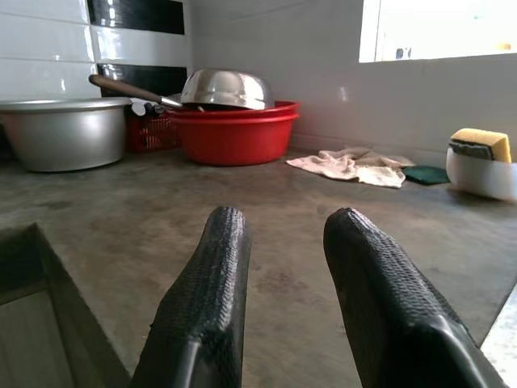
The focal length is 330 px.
length the small steel bowl near (229, 88) please
In cm, please. Answer in JSON.
Answer:
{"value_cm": 17.2}
What distance separates the small steel bowl near (229, 88) from the camera in cm? Answer in JSON.
Answer:
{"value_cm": 61.7}
